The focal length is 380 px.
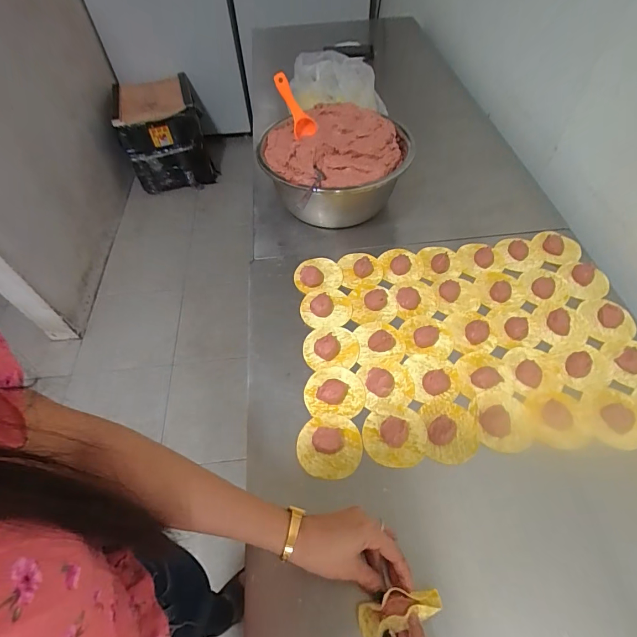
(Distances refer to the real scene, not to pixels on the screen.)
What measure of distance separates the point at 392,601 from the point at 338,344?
0.32 m

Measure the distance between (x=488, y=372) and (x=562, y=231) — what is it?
1.143ft

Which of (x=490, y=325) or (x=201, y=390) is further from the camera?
(x=201, y=390)

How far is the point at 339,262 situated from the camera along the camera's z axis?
67.3 centimetres

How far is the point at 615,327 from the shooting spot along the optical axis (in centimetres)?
57.3

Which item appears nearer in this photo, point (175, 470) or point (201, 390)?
point (175, 470)

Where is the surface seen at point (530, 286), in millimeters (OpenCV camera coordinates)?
(348, -52, 626)

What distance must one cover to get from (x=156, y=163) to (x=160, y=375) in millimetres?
1121

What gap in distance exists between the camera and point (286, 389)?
55.1 centimetres

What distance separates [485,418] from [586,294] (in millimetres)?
295

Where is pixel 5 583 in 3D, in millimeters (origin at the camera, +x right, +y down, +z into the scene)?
(-132, 112, 161)

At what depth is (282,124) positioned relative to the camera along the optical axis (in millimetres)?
728

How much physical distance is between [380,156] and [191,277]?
1283 millimetres

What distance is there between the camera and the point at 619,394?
51.8 centimetres

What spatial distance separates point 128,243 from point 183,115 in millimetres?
651

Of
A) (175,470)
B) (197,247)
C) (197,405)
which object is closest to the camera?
(175,470)

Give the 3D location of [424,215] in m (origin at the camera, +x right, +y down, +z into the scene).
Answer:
(0.206, -0.201, 0.743)

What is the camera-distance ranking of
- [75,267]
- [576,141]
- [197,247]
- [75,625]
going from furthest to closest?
[197,247], [75,267], [576,141], [75,625]

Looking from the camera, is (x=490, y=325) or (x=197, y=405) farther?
(x=197, y=405)

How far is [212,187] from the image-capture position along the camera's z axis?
2.00 meters

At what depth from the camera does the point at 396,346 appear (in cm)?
58.0

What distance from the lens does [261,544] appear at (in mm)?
360

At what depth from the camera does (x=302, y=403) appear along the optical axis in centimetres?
53.4
